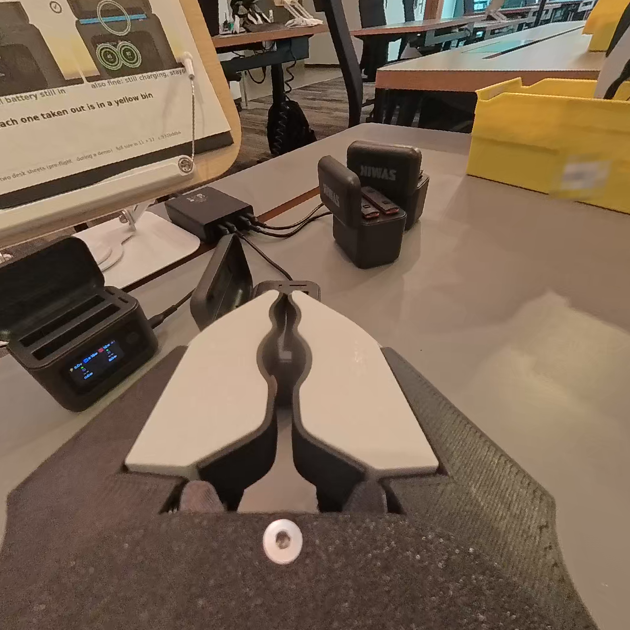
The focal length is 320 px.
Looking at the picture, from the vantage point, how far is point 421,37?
8.828 ft

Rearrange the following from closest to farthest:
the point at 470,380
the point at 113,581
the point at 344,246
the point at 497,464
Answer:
the point at 113,581
the point at 497,464
the point at 470,380
the point at 344,246

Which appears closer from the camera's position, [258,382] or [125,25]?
[258,382]

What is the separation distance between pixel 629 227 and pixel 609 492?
31.8 centimetres

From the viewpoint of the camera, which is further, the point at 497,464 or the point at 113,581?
the point at 497,464

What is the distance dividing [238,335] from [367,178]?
0.989ft

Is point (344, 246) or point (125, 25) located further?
point (344, 246)

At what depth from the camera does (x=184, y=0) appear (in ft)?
0.853

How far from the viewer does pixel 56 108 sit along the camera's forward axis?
0.213 meters

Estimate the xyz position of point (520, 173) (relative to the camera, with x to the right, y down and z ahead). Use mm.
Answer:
(259, -180, 441)

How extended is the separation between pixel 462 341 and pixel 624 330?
0.117m

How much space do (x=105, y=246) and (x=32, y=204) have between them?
0.165m

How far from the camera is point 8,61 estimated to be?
0.645 feet

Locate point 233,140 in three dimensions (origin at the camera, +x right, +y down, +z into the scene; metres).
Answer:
(-0.077, -0.162, 0.298)

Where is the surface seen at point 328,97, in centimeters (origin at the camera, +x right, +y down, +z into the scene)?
(15.8, -315.2, 476.9)

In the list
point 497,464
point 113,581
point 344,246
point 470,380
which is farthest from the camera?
point 344,246

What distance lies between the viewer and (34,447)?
19.0 centimetres

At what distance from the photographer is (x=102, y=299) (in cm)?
22.5

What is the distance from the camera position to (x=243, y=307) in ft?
0.362

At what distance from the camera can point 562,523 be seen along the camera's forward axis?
0.166 metres

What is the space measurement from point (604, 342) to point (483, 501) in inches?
10.19

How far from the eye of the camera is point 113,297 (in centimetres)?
22.3

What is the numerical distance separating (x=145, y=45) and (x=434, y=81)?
584 millimetres
